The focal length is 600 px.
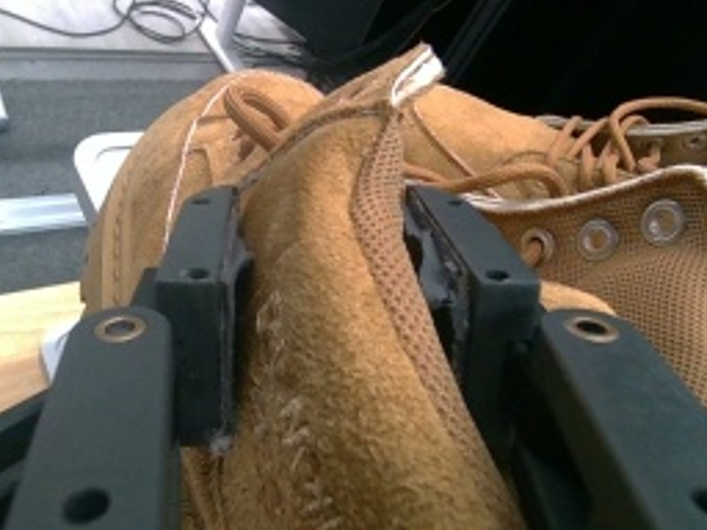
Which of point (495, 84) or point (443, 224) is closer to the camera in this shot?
point (443, 224)

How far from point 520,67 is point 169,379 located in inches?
64.34

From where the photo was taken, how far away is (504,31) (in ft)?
4.81

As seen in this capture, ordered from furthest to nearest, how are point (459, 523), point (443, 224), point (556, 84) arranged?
point (556, 84) > point (443, 224) > point (459, 523)

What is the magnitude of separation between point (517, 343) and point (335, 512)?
33 mm

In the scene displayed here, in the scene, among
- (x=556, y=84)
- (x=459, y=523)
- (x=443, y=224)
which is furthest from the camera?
(x=556, y=84)

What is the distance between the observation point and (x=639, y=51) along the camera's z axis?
4.540 feet

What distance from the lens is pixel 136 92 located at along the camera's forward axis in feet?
5.11

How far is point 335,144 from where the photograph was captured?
0.10m

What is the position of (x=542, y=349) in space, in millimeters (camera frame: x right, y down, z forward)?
(23, 10, 78)

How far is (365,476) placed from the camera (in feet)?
0.23

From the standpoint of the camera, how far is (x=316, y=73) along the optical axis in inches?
78.26

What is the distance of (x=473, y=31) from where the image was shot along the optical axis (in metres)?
1.49

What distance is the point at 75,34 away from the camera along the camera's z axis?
1592 mm

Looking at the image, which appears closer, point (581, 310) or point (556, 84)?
point (581, 310)

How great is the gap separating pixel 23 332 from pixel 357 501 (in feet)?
1.19

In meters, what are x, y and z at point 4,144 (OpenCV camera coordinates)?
(-0.775, -0.267, 1.239)

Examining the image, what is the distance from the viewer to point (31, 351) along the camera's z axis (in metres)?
0.36

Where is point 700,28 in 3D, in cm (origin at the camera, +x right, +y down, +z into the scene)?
(70.9, -48.9, 130.3)

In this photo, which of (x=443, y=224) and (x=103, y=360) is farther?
(x=443, y=224)

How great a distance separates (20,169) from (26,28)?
549 mm

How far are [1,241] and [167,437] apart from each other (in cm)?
122.3
